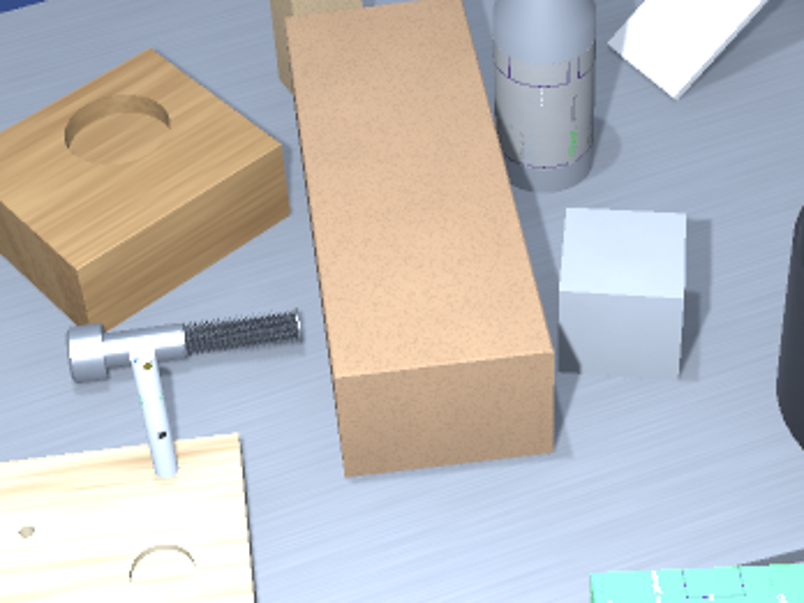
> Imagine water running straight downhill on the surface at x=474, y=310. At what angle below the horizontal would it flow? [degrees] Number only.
0
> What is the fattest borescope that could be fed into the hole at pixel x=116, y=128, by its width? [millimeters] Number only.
50
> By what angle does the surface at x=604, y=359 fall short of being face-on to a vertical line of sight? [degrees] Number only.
90
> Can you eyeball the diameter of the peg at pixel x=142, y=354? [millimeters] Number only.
10
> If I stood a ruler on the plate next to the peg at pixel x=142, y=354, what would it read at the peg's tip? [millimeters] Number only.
68
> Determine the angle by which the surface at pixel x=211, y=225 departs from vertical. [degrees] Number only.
0
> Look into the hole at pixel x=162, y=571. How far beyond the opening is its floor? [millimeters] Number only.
4
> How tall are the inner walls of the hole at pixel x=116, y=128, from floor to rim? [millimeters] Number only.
11
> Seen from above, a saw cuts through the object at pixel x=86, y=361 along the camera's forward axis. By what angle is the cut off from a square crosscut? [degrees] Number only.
8
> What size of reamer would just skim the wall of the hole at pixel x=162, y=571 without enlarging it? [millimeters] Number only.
25
